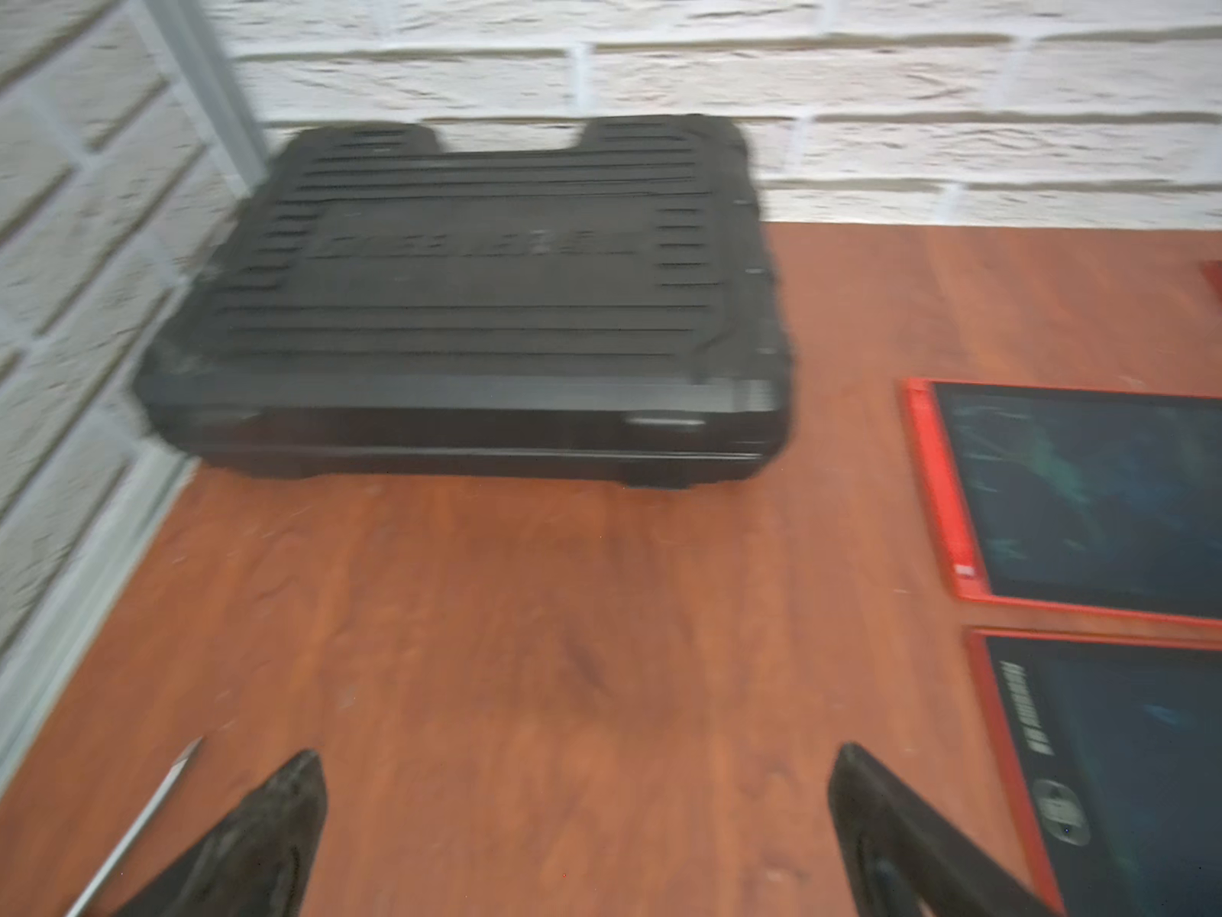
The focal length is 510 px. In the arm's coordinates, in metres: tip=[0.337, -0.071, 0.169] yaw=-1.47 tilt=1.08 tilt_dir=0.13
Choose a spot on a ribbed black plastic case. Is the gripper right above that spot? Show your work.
Ribbed black plastic case: pixel (465, 303)
Where the gripper would land: (602, 815)
Gap right in the image ≈ -0.071 m
Gap up in the image ≈ 0.228 m
Image right, in the arm's axes = (cos(yaw), sin(yaw)) = (cos(-1.47), sin(-1.47)) = (0.101, -0.995)
Image up, in the arm's axes = (-sin(yaw), cos(yaw)) = (0.995, 0.101)
Move = gap right × image right + gap up × image up = -0.071 × (0.101, -0.995) + 0.228 × (0.995, 0.101) = (0.220, 0.094) m
Goal = tip + move = (0.337, -0.071) + (0.220, 0.094) = (0.557, 0.023) m
Distance to move = √(0.220² + 0.094²) = 0.239 m
Lined up (within 0.02 m)? 0.239 ≥ 0.02, so no
